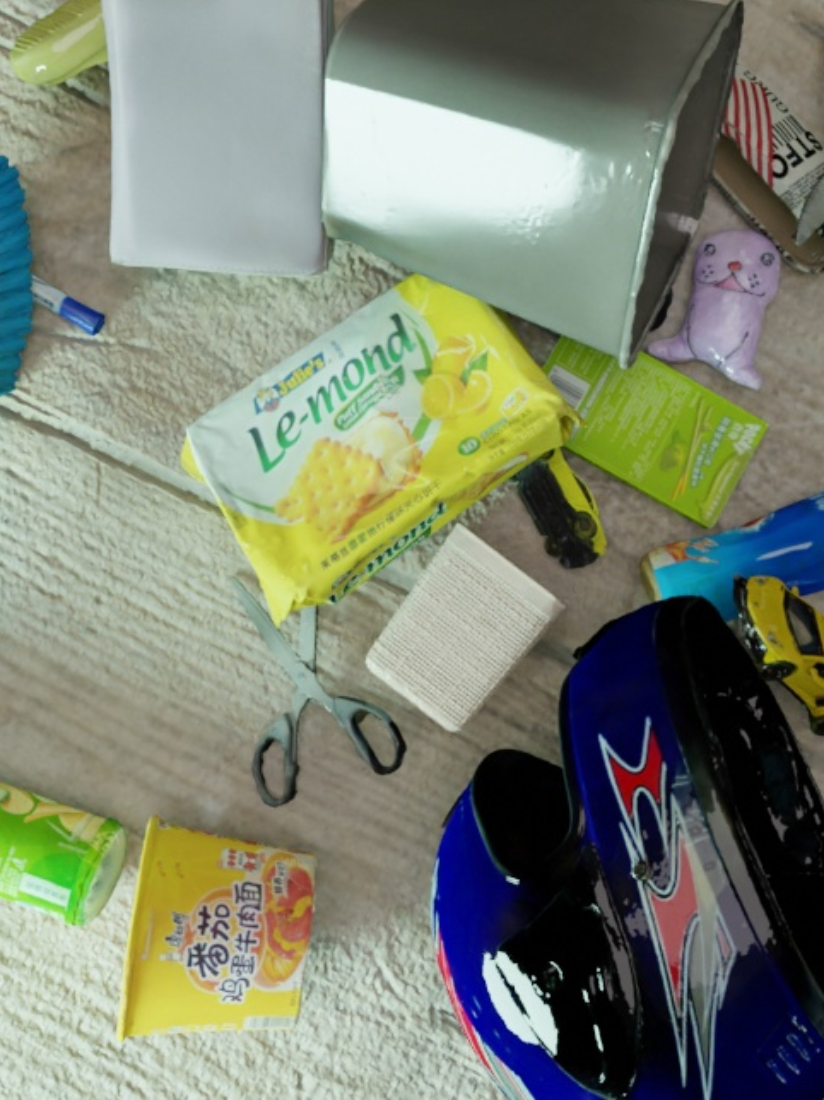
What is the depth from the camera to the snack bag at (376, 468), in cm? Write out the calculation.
Edges: (232, 535), (519, 340)
True size parallel to the image plane ≈ 22.7 cm
Size in pixels = √((519 - 232)² + (535 - 340)²) = 347 px
Focal length ≈ 1570 px
Depth = focal length × true size / size in pixels = 1570 × 22.7 / 347 = 102.7 cm
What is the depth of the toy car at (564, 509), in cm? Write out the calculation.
Edges: (536, 460), (589, 565)
True size parallel to the image plane ≈ 8.0 cm
Size in pixels = √((589 - 536)² + (565 - 460)²) = 118 px
Depth = focal length × true size / size in pixels = 1570 × 8.0 / 118 = 106.4 cm
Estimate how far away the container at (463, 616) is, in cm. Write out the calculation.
Edges: (511, 562), (404, 700)
True size parallel to the image plane ≈ 11.5 cm
Size in pixels = √((511 - 404)² + (700 - 562)²) = 175 px
Depth = focal length × true size / size in pixels = 1570 × 11.5 / 175 = 103.2 cm
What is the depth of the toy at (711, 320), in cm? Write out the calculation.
Edges: (751, 231), (706, 364)
True size parallel to the image plane ≈ 9.7 cm
Size in pixels = √((751 - 706)² + (364 - 231)²) = 140 px
Depth = focal length × true size / size in pixels = 1570 × 9.7 / 140 = 108.8 cm
